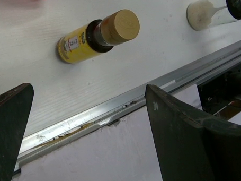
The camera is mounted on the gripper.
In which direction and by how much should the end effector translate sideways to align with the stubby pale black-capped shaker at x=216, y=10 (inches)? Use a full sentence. The off-center distance of the stubby pale black-capped shaker at x=216, y=10 from the gripper centerline is 9 inches right.
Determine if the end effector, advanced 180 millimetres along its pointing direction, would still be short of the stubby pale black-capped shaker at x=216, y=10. yes
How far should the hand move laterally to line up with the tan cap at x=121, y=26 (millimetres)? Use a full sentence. The lateral move that lines the hand up with the tan cap at x=121, y=26 is 27 millimetres right.
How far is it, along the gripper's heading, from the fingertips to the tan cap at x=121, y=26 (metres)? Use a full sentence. The forward distance from the fingertips along the gripper's pointing direction to the tan cap at x=121, y=26 is 0.06 metres.
